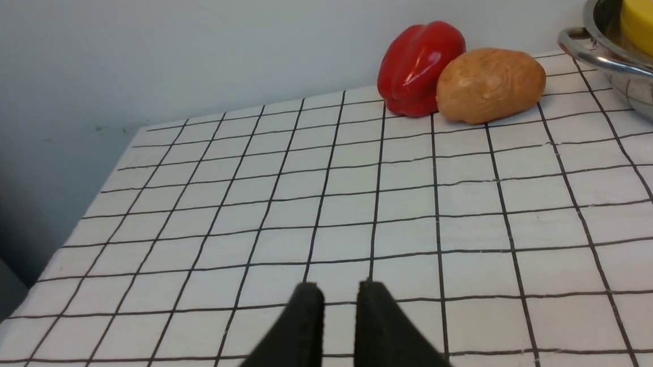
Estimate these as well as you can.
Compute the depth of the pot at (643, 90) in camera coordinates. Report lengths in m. 0.374
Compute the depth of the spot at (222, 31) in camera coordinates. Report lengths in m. 0.544
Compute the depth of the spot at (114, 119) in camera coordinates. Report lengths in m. 0.611
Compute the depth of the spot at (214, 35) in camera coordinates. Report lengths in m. 0.546
